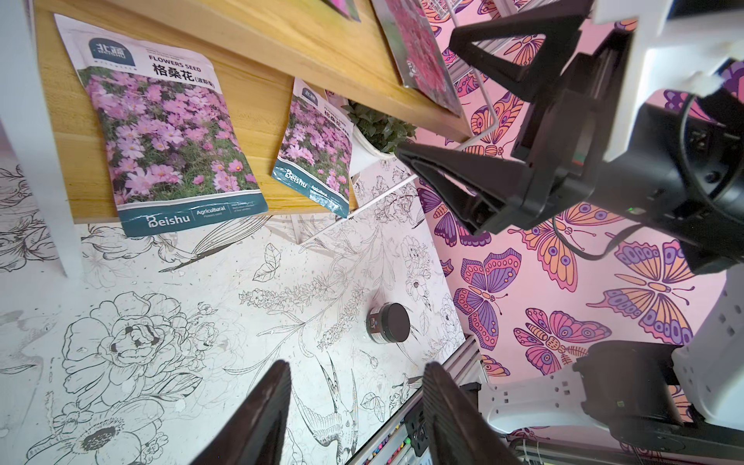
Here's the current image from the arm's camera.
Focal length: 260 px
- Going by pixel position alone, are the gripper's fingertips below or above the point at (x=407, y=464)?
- above
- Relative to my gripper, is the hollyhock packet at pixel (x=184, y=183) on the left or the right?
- left
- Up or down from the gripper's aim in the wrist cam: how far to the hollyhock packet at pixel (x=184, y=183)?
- 2.2 cm up
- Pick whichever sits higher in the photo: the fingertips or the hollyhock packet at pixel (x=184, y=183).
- the hollyhock packet at pixel (x=184, y=183)
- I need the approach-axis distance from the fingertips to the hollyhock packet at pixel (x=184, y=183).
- 14.5 cm
